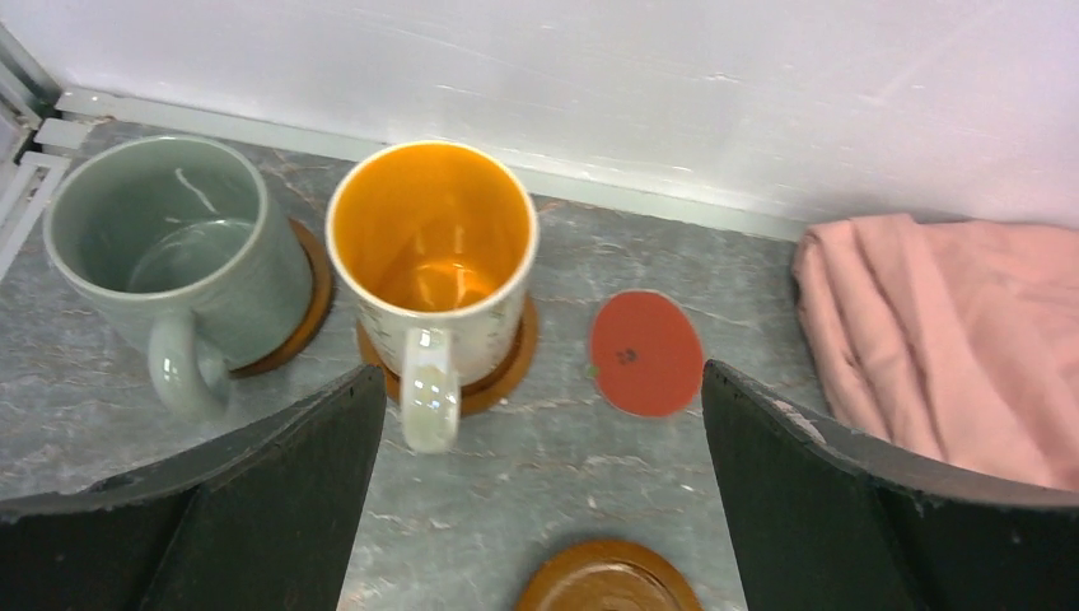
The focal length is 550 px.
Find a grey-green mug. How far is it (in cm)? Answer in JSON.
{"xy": [173, 247], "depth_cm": 32.3}
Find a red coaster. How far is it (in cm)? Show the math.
Pixel: (645, 343)
Endpoints: (647, 290), (647, 416)
Apparent span = 416 - 290 = 126 px
Actual span ≈ 8.6 cm
Distance = focal length · actual span / apparent span = 550 · 8.6 / 126 = 37.5 cm
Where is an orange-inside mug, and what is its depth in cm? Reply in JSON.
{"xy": [433, 225], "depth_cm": 29.6}
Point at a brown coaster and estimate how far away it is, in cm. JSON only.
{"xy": [485, 391], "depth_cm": 32.7}
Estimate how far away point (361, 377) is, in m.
0.13
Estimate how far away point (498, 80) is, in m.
0.35
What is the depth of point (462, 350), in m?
0.26
